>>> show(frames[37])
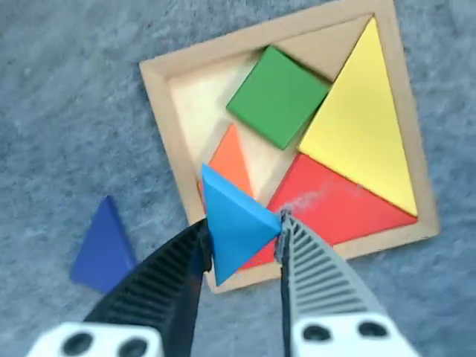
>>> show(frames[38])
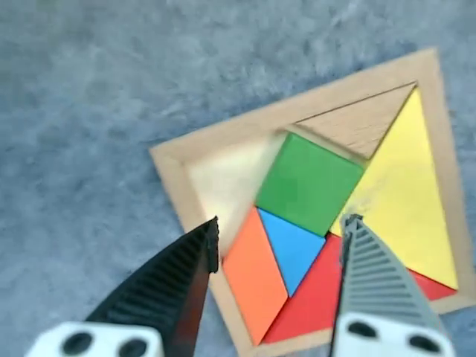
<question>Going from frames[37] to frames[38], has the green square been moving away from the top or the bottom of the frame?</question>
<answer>the top</answer>
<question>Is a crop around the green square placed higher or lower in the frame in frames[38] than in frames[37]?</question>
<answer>lower</answer>
